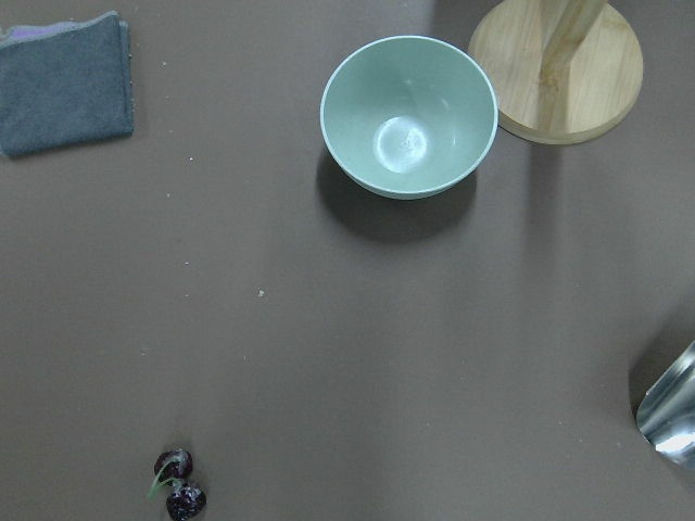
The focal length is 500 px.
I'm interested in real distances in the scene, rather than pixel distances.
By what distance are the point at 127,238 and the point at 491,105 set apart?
31.6cm

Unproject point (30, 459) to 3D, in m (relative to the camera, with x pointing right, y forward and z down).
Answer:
(-0.248, 0.389, 0.157)

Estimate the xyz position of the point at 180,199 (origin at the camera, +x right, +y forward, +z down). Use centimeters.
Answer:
(-14.5, 43.4, -5.2)

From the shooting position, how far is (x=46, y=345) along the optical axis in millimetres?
410

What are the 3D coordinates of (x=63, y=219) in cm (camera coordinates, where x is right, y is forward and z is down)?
(-24.8, 43.6, -3.4)

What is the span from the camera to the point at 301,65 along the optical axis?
1.505 ft

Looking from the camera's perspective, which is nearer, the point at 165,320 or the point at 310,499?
the point at 310,499

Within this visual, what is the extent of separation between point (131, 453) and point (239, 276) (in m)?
0.158

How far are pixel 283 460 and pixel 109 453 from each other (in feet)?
0.448

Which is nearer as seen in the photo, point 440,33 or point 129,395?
point 129,395

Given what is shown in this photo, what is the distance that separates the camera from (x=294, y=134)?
0.443m

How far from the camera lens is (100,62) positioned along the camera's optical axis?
0.459 meters

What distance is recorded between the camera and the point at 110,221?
43.3 cm

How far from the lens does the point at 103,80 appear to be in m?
0.454

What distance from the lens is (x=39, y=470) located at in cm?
38.7

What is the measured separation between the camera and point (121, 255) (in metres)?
0.425

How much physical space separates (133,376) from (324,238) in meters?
0.189

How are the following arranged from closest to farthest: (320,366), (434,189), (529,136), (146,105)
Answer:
(434,189) < (320,366) < (529,136) < (146,105)

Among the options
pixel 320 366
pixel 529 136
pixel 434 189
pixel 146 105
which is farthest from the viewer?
pixel 146 105

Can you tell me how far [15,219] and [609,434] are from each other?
20.33 inches

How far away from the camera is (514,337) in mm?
392

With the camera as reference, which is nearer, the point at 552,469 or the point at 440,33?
the point at 552,469

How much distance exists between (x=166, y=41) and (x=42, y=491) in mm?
399
